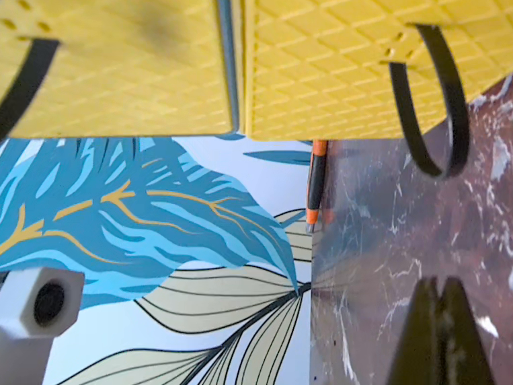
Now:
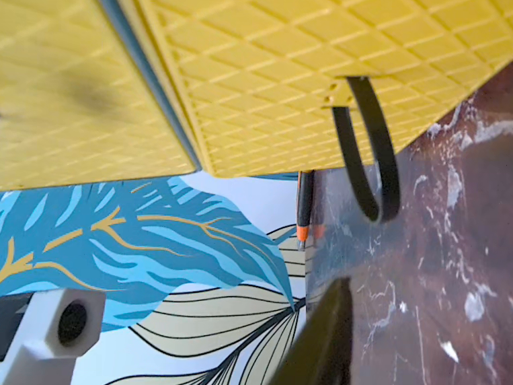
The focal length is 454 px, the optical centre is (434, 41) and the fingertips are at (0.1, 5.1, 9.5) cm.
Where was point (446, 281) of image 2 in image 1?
[487, 254]
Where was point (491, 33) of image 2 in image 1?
out of view
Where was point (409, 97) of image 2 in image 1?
[470, 56]
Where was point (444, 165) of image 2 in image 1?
[489, 137]
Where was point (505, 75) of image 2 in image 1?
out of view
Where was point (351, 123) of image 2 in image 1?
[408, 81]
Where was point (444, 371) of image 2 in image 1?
[480, 347]
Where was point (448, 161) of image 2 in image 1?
[494, 132]
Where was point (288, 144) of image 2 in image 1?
[332, 105]
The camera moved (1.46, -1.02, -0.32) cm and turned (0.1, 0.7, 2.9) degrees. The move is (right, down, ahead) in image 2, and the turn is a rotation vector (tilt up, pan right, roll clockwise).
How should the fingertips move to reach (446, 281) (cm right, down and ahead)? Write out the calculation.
Same point in image 1: (487, 254)
Lens distortion: small
Without the rotation = (487, 254) rotated by (-0.1, -0.7, -2.9) degrees = (492, 252)
Shift in x = 492 - 446 = 46 px
Pixels from centre = 492 - 434 = 58 px
Depth = (focal length * move right - pixels from centre * move ahead) / shift = (454 * 1.46 - 58 * (-0.32)) / 46 = (662.84 - (-18.56)) / 46 = 681.4 / 46 = 14.8 cm
Right of the camera ~ 0.4 cm
Down from the camera ~ 7.3 cm
Offset = (right, down, depth) - fingertips = (0.4, 7.3, 14.8) - (0.1, 5.1, 9.5) = (0.3, 2.2, 5.3) cm
Between the fingers? no
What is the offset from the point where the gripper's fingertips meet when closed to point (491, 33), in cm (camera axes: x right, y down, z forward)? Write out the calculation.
Same point in image 1: out of view, so can't triangulate
Depth ~ 8.8 cm
Right of the camera = (x - centre x) * depth / focal length = (491 - 434) * 8.8 / 454 = 1.1 cm
Down from the camera = (y - centre y) * depth / focal length = (33 - 41) * 8.8 / 454 = -0.2 cm
Offset = (right, down, depth) - fingertips = (1.1, -0.2, 8.8) - (0.1, 5.1, 9.5) = (1.0, -5.3, -0.7) cm
Between the fingers? no
